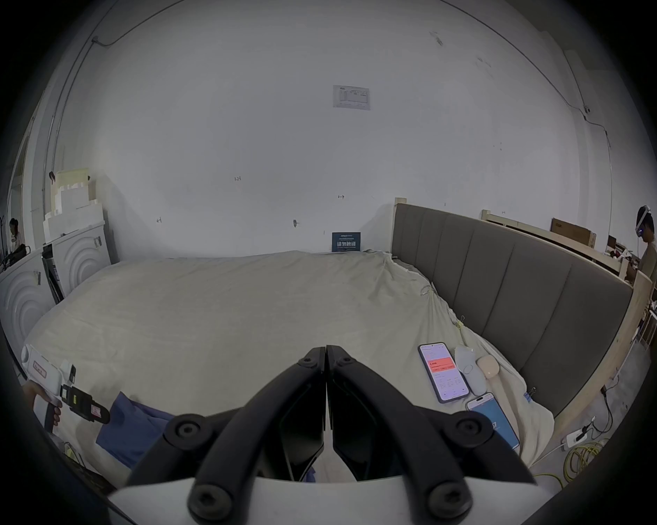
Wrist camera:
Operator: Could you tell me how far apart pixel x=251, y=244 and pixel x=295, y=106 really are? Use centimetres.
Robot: ~88.7 centimetres
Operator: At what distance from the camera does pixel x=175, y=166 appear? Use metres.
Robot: ~0.928 metres
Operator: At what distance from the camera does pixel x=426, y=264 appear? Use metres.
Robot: ~0.742 metres
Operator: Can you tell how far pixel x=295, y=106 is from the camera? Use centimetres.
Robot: ~90.4 centimetres
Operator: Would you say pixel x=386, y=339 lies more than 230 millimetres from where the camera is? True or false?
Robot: true
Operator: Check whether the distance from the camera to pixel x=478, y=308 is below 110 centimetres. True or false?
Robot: true
